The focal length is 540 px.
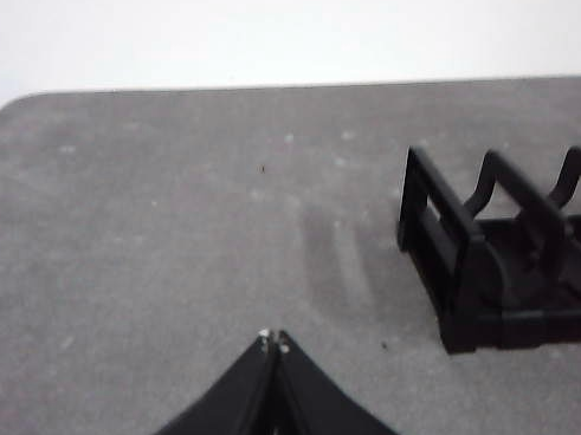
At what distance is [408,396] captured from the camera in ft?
0.907

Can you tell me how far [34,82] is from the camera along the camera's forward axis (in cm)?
73.6

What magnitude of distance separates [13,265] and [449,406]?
304 mm

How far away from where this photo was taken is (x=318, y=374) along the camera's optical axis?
0.104 m

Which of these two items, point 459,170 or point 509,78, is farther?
point 509,78

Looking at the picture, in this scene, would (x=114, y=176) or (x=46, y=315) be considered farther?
(x=114, y=176)

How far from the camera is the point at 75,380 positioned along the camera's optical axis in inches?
11.24

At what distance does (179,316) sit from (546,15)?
672 millimetres

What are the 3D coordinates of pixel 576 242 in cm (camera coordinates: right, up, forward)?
(18.6, -1.7, 35.7)

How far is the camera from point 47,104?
69.7 centimetres

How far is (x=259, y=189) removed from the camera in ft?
1.579

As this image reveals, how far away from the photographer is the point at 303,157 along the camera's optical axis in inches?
21.33

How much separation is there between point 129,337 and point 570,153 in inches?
12.29

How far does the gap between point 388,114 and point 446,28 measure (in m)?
0.185

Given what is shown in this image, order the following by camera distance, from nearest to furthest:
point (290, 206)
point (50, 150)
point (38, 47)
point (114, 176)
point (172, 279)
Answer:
point (172, 279) → point (290, 206) → point (114, 176) → point (50, 150) → point (38, 47)

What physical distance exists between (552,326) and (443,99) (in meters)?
0.447

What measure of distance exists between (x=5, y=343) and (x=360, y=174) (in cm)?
32.7

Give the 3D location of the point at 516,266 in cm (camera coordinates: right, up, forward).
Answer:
(15.0, -3.3, 36.2)

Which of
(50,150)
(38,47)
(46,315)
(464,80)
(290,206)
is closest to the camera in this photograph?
(46,315)

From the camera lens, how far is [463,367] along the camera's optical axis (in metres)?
0.295

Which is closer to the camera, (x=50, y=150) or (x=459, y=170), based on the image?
(x=459, y=170)

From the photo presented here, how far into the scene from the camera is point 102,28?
713 millimetres

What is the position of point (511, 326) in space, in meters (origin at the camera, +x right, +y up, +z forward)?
(0.122, -0.061, 0.300)
